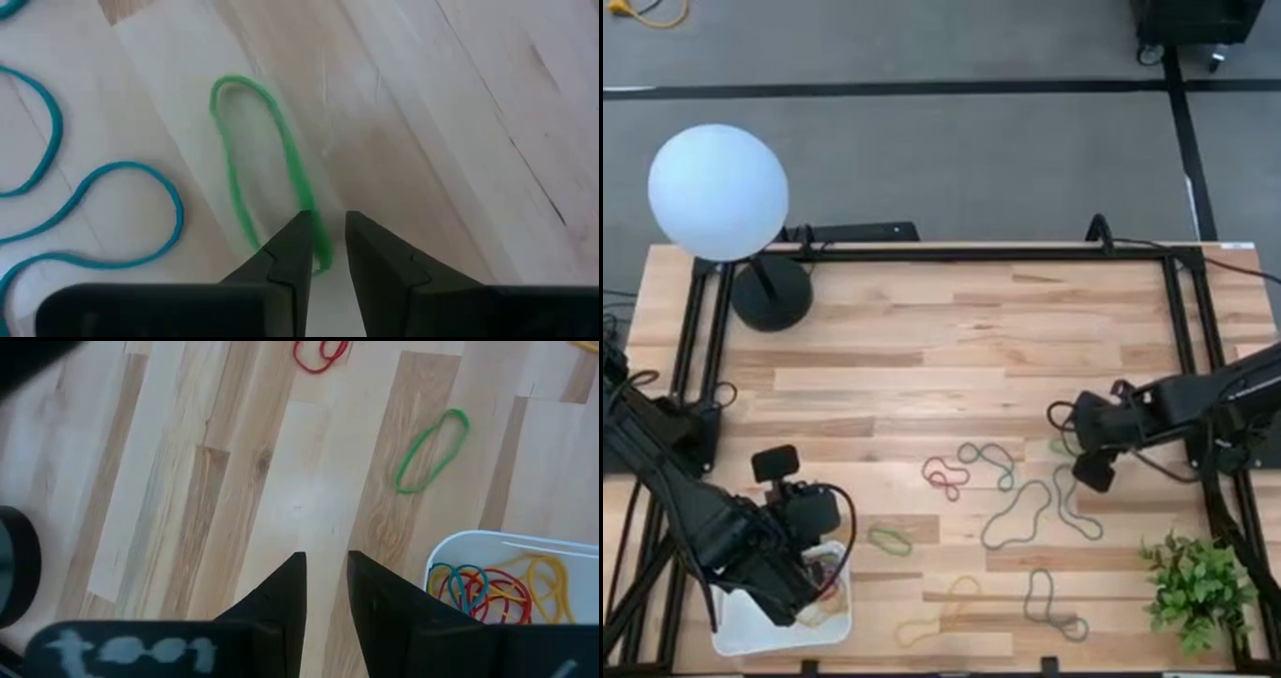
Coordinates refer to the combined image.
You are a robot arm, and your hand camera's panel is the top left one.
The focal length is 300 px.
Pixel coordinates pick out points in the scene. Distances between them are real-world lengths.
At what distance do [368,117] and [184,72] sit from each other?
7.1 cm

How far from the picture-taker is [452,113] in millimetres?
110

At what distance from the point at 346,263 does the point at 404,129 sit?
2.12 inches

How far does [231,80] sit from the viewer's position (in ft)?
0.38

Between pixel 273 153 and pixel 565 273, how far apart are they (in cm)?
11.5

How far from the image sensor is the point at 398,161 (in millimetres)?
111

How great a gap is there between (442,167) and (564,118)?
0.05 metres

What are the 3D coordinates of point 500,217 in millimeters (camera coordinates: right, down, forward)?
(73, 17, 110)

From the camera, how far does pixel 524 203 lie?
10.9 cm

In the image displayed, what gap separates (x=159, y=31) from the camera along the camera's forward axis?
0.379ft

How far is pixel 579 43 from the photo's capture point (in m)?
0.11

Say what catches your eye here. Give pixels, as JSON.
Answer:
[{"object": "long green band", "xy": [267, 160]}]

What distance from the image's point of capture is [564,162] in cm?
10.8

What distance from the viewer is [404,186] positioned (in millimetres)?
111

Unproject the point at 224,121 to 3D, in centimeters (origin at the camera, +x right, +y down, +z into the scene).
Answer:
(-2.8, -1.9, 11.5)
